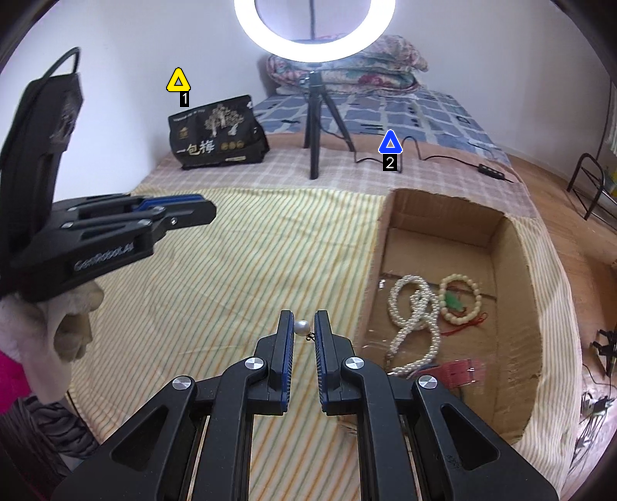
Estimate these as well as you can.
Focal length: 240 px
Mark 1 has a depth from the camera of 524 millimetres.
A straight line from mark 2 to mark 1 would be 676 millimetres long.
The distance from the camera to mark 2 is 486 millimetres.
